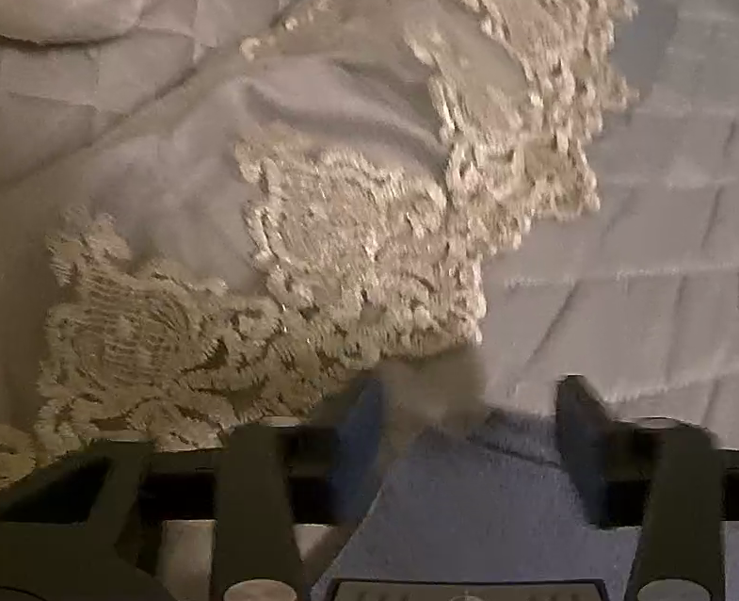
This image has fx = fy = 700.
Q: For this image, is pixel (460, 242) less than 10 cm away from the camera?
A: nope
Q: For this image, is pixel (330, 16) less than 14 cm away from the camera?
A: nope
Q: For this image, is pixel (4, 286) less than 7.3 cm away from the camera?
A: nope
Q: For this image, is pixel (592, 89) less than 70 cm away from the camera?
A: yep
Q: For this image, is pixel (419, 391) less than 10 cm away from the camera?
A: nope
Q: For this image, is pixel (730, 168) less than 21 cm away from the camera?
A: nope
